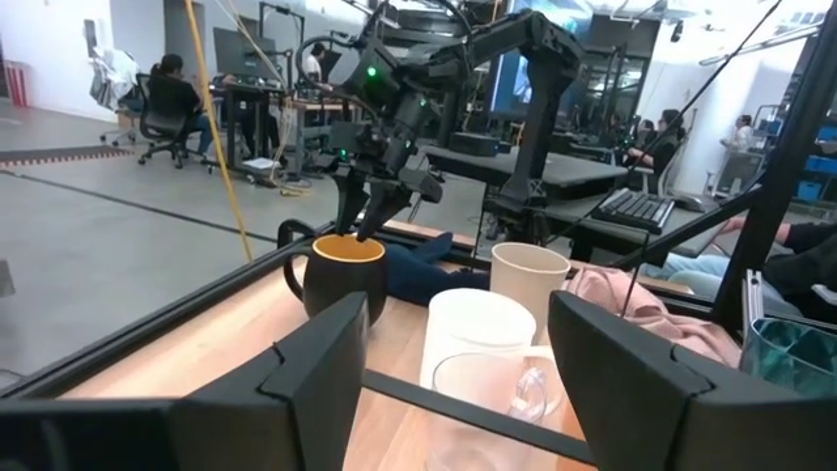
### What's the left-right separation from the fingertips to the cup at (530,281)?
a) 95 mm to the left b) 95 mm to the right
b

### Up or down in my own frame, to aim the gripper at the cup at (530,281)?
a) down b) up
a

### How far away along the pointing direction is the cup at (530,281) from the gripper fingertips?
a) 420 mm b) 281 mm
b

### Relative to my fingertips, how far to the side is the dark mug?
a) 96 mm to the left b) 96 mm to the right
a

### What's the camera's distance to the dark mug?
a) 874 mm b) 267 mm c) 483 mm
c

